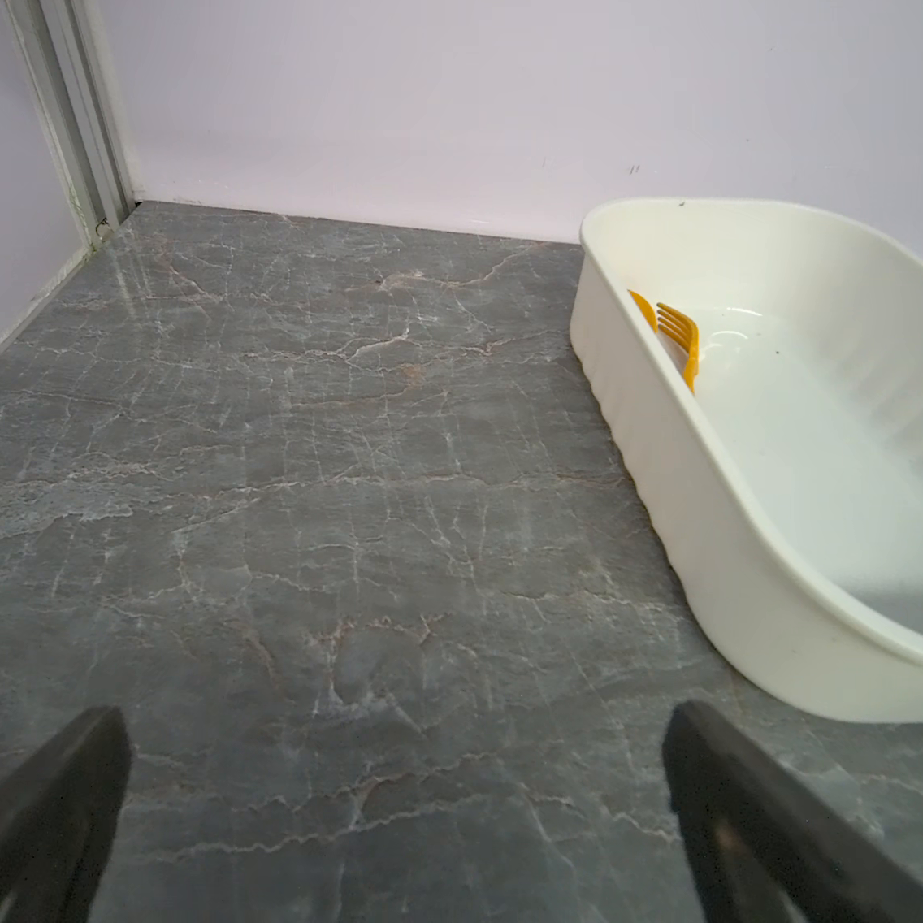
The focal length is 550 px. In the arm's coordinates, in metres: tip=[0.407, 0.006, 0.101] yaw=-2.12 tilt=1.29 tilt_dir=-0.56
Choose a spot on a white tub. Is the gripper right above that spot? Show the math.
White tub: pixel (898, 484)
Where the gripper would land: (369, 869)
Gap right in the picture ≈ 0.242 m
Gap up in the picture ≈ 0.130 m
Picture right, in the arm's axes = (cos(yaw), sin(yaw)) = (cos(-2.12), sin(-2.12)) = (-0.522, -0.853)
Picture up, in the arm's axes = (-sin(yaw), cos(yaw)) = (0.853, -0.522)
Move = gap right × picture right + gap up × picture up = 0.242 × (-0.522, -0.853) + 0.130 × (0.853, -0.522) = (-0.015, -0.274) m
Goal = tip + move = (0.407, 0.006) + (-0.015, -0.274) = (0.392, -0.268) m
Distance to move = √((-0.015)² + (-0.274)²) = 0.274 m
Lined up (within 0.02 m)? 0.274 ≥ 0.02, so no
